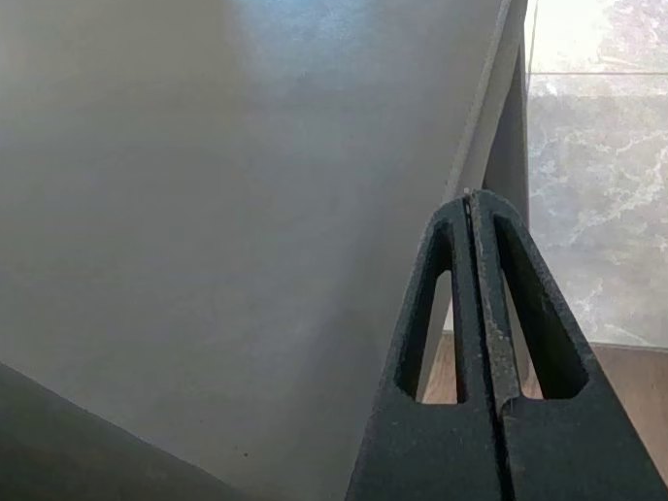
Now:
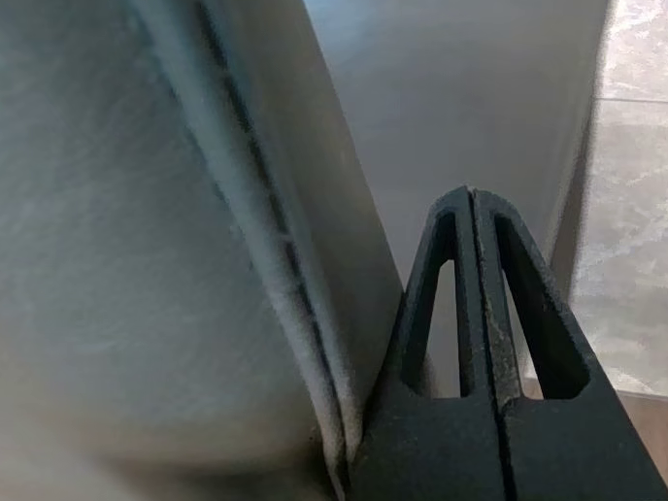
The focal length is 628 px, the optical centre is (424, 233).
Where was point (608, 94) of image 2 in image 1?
[595, 69]
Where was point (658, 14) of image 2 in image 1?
out of view
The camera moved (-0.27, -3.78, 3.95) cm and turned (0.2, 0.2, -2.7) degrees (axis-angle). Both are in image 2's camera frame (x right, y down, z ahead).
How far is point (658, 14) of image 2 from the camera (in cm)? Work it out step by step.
Same point in image 1: out of view, so can't triangulate
Depth by eye ≈ 138.0 cm
